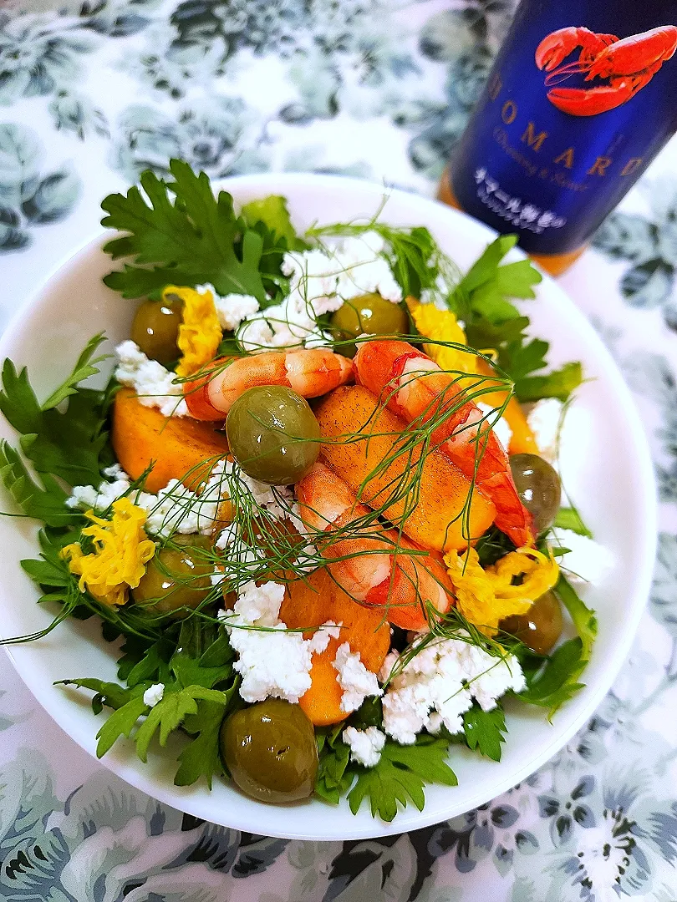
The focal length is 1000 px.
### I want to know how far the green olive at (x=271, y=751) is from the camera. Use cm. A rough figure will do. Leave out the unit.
22

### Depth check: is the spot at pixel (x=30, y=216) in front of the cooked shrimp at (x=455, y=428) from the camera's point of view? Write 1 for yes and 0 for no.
0

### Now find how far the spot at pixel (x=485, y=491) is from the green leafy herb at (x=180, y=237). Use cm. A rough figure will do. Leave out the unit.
10

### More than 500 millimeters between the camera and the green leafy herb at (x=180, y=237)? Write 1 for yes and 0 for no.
0

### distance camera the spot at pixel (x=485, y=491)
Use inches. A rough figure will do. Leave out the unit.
9

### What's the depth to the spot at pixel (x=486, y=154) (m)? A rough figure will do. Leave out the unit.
0.26

